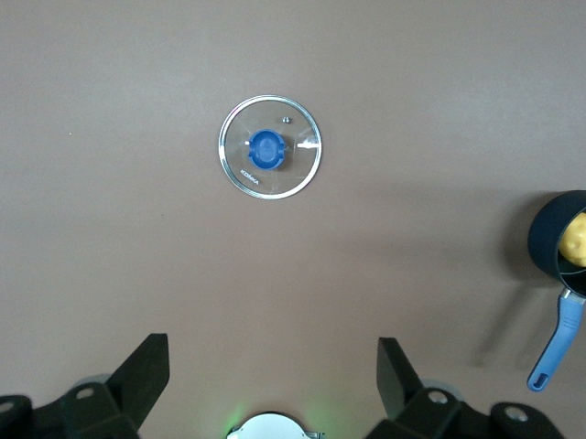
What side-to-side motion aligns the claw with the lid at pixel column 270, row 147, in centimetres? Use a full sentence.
The lateral move that lines the hand up with the lid at pixel column 270, row 147 is 2.9 centimetres to the left.
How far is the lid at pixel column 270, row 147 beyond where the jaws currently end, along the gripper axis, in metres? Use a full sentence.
Projected onto the approach axis, the distance from the fingertips to the lid at pixel column 270, row 147 comes to 0.390 metres.
